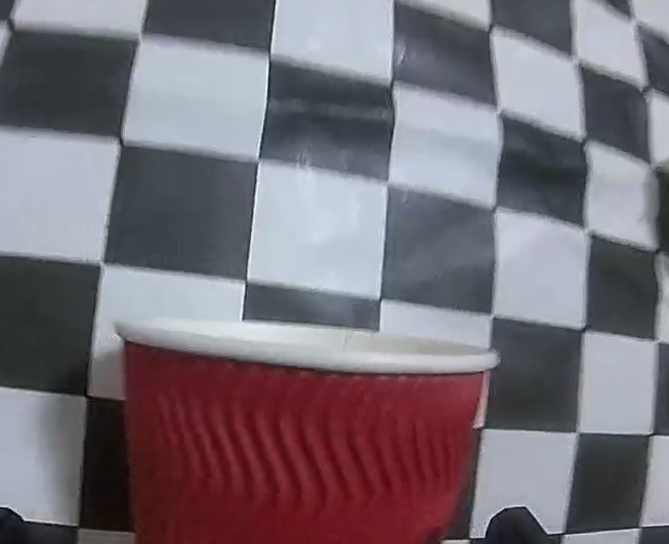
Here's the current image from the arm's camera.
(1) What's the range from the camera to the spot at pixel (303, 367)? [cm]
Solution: 10.4 cm
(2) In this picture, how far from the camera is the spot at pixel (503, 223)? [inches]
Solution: 9.1 in
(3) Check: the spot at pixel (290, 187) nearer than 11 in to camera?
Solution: yes
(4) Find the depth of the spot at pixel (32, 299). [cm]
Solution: 17.3 cm
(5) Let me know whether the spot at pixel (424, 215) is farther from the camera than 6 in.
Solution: yes
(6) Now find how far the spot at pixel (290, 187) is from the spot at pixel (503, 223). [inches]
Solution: 3.2 in
